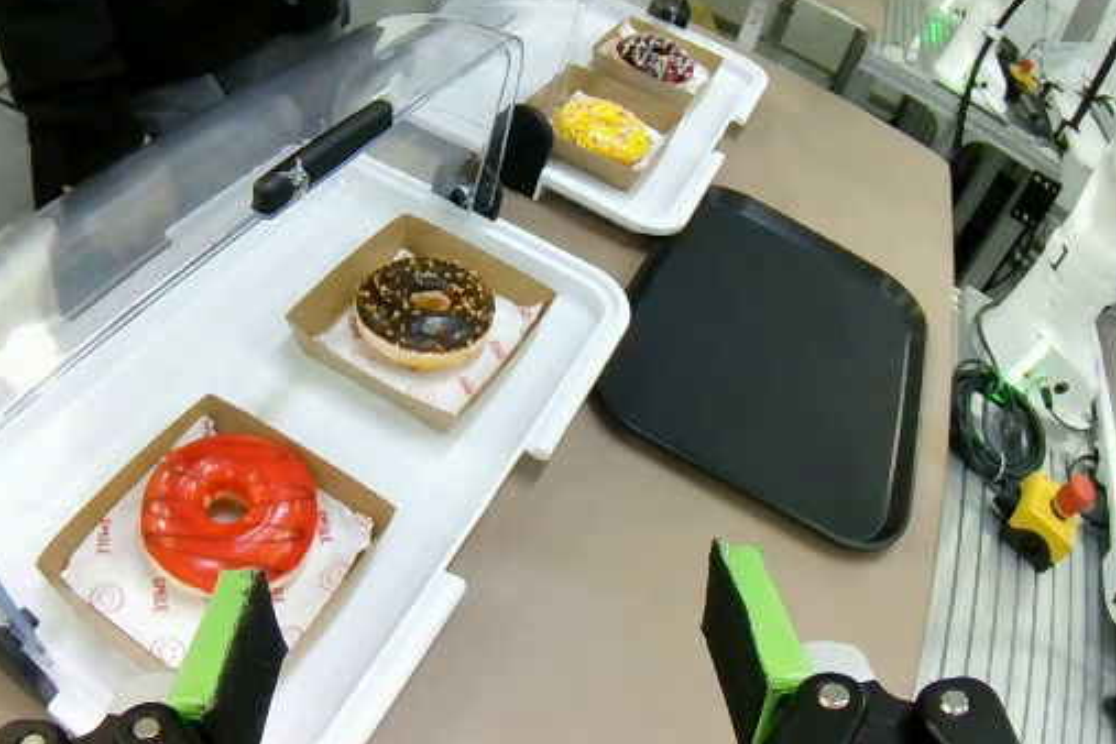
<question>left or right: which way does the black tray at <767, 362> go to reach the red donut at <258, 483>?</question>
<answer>left</answer>
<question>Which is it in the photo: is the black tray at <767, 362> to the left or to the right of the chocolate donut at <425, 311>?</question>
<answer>right</answer>
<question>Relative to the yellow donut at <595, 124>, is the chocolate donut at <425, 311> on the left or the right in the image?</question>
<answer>left</answer>
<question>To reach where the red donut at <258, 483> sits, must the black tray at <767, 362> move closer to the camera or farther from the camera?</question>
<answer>closer</answer>
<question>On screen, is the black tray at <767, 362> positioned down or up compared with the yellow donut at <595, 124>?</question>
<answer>down</answer>
